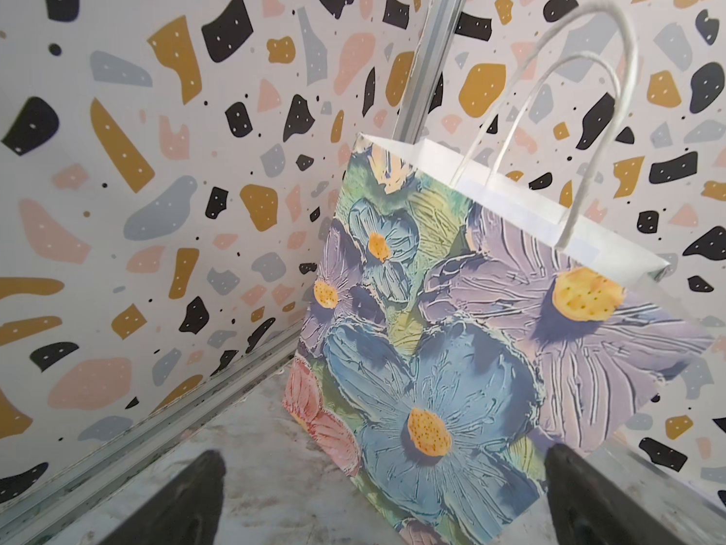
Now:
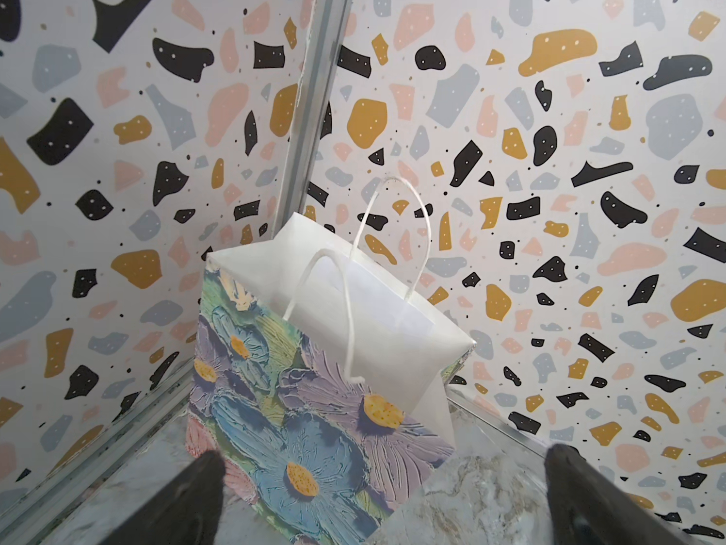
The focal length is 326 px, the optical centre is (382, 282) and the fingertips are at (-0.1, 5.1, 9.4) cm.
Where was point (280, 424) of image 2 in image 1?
[411, 352]
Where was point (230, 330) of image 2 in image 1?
[370, 226]
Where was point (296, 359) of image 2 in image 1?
[456, 243]
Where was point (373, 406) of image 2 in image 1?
[570, 289]
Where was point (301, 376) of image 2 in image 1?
[460, 267]
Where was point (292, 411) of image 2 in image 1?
[435, 326]
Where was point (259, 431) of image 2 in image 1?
[379, 369]
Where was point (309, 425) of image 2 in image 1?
[456, 344]
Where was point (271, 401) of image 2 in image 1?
[406, 317]
